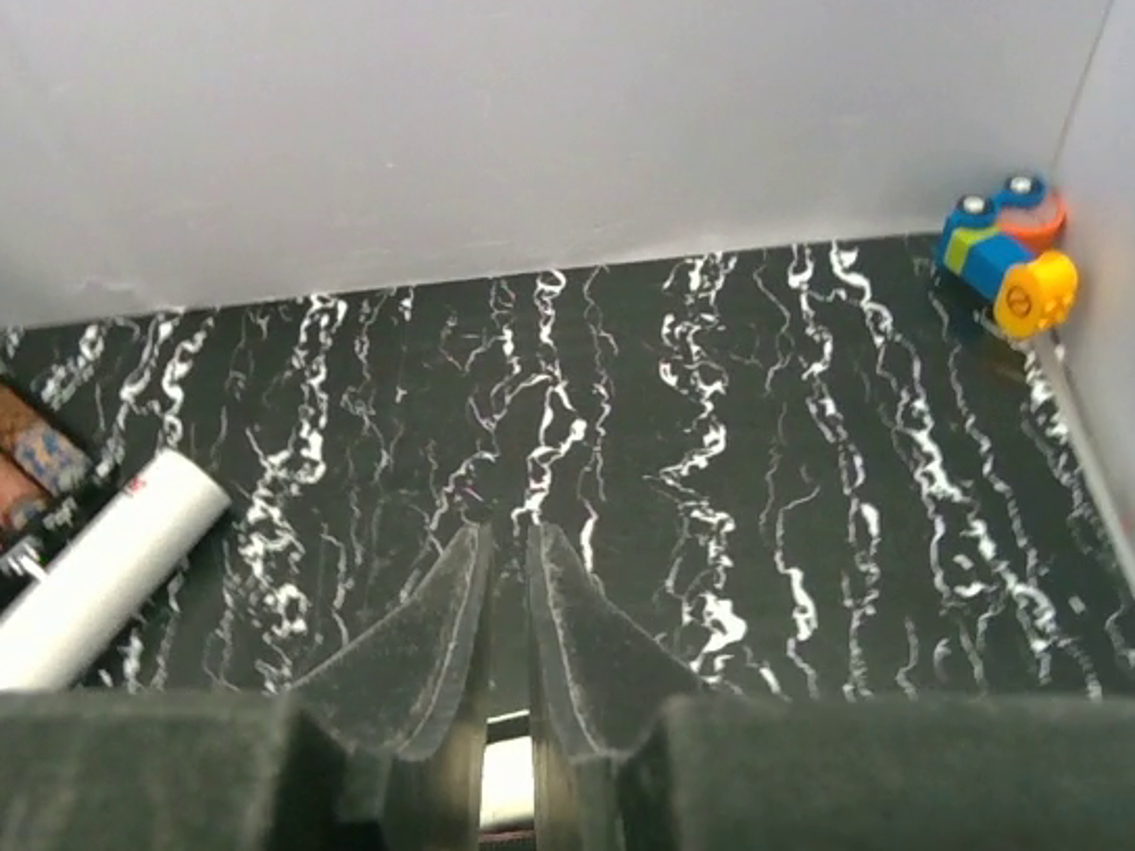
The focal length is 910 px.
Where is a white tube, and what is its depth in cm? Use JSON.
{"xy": [40, 643], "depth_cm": 62.0}
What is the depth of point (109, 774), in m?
0.032
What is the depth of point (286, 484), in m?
0.732
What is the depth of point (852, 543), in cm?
62.0
